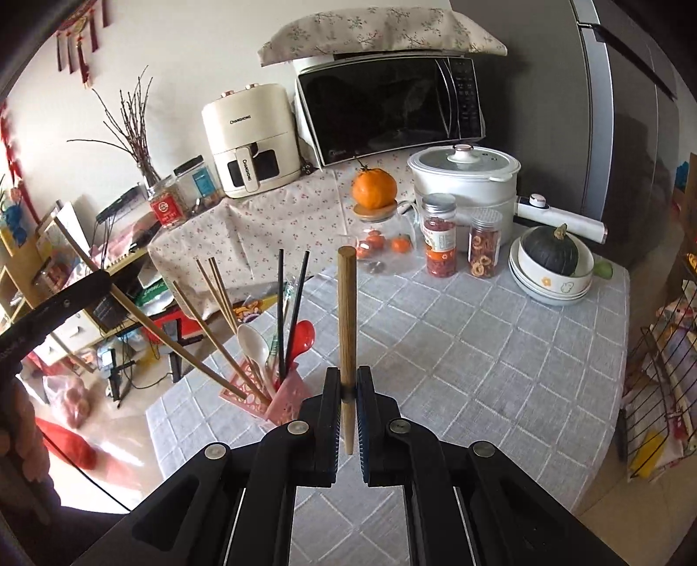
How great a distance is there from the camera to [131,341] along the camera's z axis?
866mm

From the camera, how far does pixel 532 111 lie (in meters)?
0.512

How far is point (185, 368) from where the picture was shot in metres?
0.796

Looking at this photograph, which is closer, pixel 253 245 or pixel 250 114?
pixel 250 114

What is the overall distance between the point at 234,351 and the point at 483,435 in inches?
16.93

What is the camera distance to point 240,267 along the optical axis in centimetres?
72.9

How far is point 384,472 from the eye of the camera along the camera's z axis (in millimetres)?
57

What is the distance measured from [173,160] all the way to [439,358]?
3.358 feet

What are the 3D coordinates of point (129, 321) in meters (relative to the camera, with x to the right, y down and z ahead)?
(-0.846, 0.127, 0.779)

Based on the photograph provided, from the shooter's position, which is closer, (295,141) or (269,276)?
(295,141)

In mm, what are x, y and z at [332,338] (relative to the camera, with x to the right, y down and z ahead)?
(-25, 90, 428)

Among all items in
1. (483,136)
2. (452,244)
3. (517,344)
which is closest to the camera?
(517,344)

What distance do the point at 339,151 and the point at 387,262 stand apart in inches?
11.42

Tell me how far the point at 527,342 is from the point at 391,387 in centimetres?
22.0

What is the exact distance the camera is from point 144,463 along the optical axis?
0.521 m

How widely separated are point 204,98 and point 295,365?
36.50 inches

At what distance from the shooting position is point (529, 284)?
373mm

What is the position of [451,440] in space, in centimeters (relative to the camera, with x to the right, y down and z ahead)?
(12.5, 18.5, 26.5)

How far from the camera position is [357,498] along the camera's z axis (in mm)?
236

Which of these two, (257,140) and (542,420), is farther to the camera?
(257,140)

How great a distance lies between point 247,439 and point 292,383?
0.447 feet

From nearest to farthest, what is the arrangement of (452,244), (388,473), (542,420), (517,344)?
(388,473) < (542,420) < (517,344) < (452,244)

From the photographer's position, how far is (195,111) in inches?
26.64
